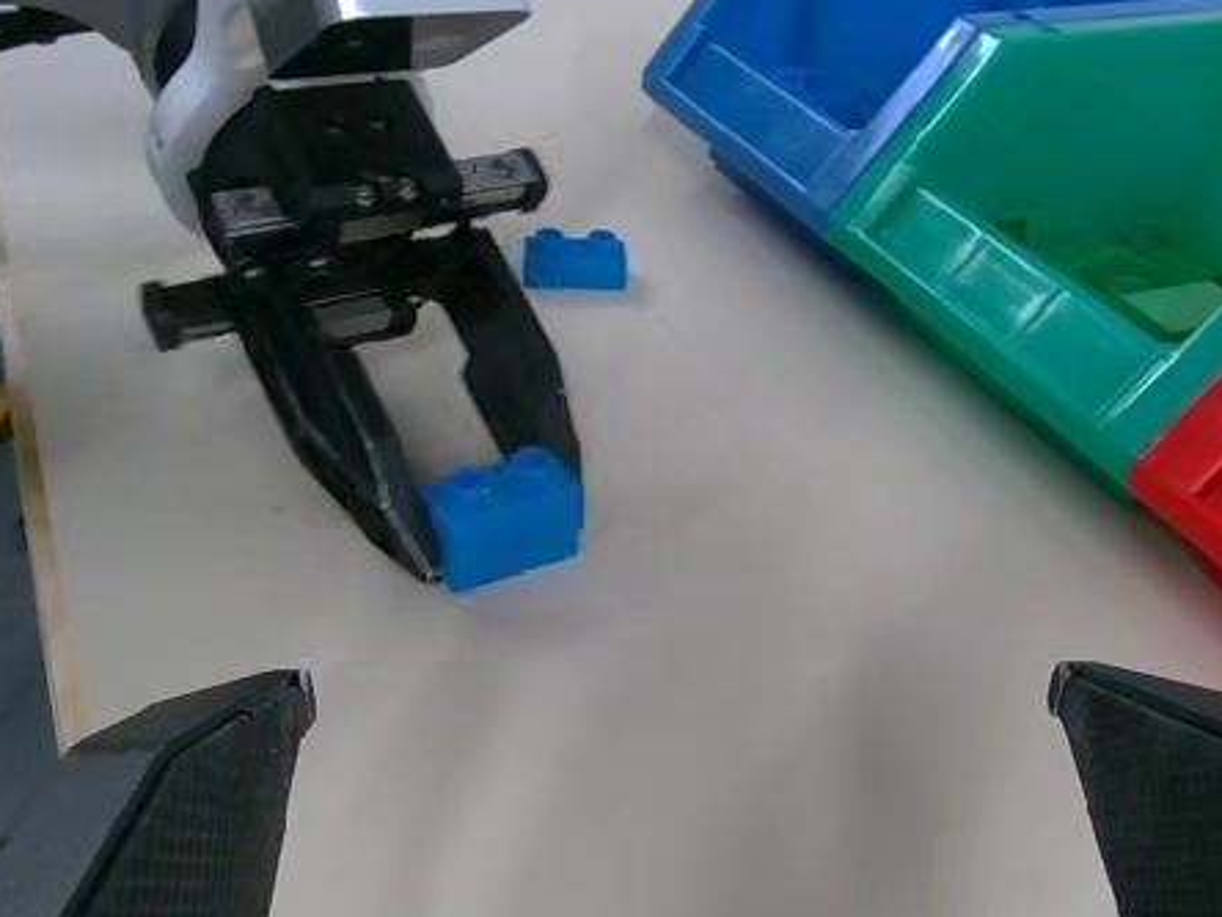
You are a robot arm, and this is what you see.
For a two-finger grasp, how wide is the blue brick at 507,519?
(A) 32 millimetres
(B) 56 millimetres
A
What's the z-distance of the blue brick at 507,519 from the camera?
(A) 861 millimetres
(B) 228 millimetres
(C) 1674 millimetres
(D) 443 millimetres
B
